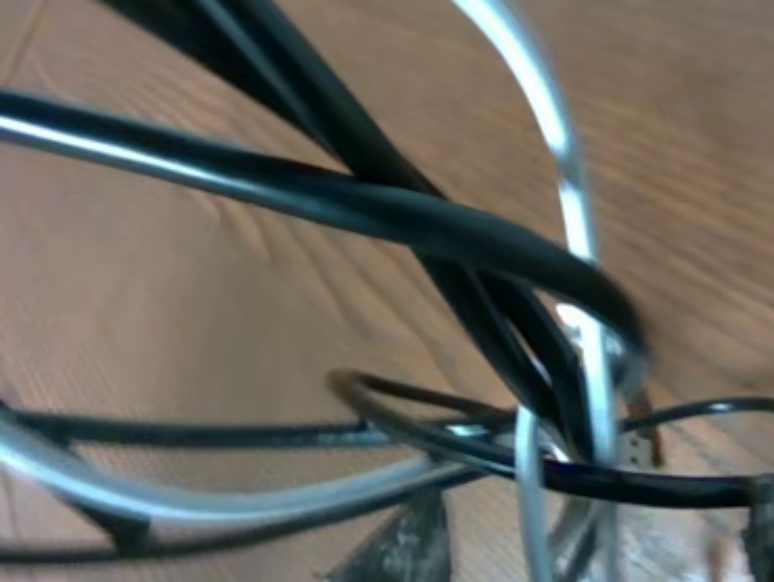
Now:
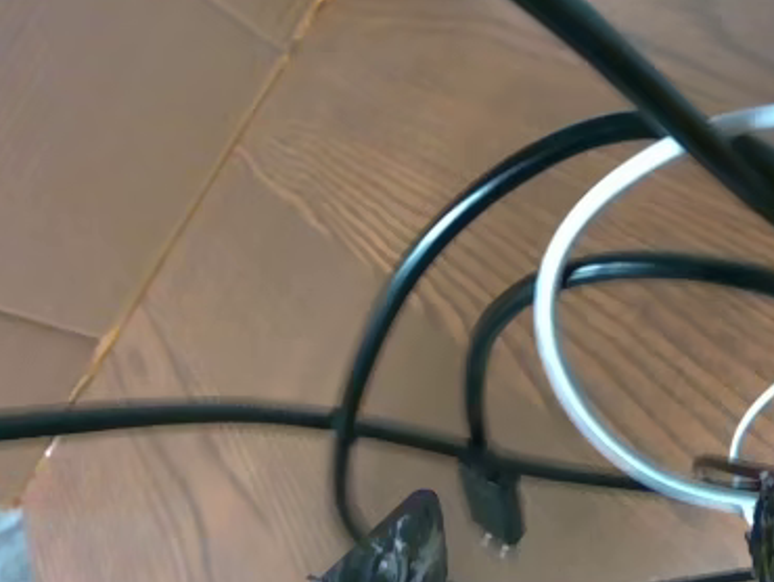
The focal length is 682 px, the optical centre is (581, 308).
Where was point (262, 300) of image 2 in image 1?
[60, 227]
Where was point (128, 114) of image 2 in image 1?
out of view
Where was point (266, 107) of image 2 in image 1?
[55, 4]
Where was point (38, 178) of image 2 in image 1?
out of view
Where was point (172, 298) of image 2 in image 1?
out of view
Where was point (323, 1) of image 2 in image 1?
out of view
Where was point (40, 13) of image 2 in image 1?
out of view
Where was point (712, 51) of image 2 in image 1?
out of view
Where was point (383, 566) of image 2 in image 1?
on the gripper
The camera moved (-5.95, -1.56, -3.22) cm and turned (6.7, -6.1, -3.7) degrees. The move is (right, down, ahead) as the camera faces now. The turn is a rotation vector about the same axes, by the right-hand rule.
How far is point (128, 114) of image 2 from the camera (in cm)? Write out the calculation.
Same point in image 1: out of view, so can't triangulate
Depth by eye ≈ 68.7 cm
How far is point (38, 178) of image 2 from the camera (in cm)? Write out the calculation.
Same point in image 1: out of view, so can't triangulate
Depth by eye ≈ 66.3 cm
